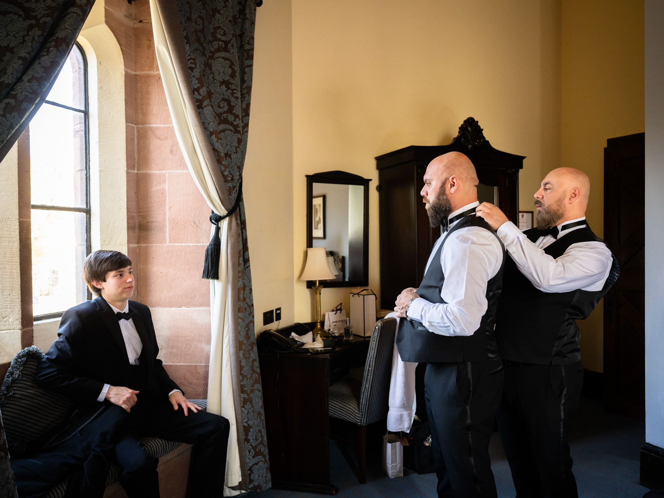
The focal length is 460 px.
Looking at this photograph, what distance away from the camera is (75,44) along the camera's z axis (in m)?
2.76

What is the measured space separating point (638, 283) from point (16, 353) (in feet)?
15.3

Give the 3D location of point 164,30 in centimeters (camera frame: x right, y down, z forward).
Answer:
(-88, -115, 245)

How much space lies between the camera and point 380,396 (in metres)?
3.00

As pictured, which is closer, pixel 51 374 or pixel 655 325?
pixel 51 374

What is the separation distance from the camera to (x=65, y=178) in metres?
2.77

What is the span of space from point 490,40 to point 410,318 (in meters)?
3.64

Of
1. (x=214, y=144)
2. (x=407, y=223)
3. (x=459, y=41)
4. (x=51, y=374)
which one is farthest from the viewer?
(x=459, y=41)

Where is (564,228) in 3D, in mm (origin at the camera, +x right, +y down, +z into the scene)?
(1103, -97, 2180)

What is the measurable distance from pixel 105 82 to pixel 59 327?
1517 mm

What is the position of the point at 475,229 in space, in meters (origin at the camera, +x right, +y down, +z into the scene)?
(0.61, -0.08, 1.95)

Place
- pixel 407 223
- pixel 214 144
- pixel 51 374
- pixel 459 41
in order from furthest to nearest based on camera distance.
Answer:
pixel 459 41, pixel 407 223, pixel 214 144, pixel 51 374

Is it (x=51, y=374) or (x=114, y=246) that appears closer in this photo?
(x=51, y=374)

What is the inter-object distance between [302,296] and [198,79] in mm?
1816

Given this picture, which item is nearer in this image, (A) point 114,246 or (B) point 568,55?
(A) point 114,246

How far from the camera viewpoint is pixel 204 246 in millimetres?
2855

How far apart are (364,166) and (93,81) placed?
2104 millimetres

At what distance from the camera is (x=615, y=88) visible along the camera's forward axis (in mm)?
4391

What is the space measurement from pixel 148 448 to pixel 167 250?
1.16 m

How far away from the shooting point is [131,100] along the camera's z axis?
114 inches

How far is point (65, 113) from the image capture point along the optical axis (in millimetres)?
2753

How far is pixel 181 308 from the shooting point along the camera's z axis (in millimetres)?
2877

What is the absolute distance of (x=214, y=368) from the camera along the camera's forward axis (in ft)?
8.72
